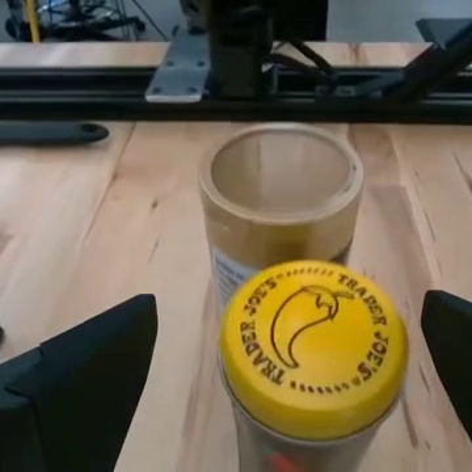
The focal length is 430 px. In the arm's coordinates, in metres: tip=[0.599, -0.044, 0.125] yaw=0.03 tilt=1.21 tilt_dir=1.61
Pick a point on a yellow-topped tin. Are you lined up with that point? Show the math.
Yellow-topped tin: pixel (314, 348)
Going straight down, the gripper lands at: (294, 320)
Error right in the image ≈ 0.004 m
Error up in the image ≈ -0.008 m
Image right, in the arm's axes = (cos(yaw), sin(yaw)) = (cos(0.03), sin(0.03)) = (1.000, 0.030)
Image up, in the arm's axes = (-sin(yaw), cos(yaw)) = (-0.030, 1.000)
Move = error right × image right + error up × image up = 0.004 × (1.000, 0.030) + (-0.008) × (-0.030, 1.000) = (0.004, -0.008) m
Goal = tip + move = (0.599, -0.044) + (0.004, -0.008) = (0.603, -0.052) m
Distance to move = √(0.004² + (-0.008)²) = 0.009 m
Lined up (within 0.02 m)? 0.009 < 0.02, so yes
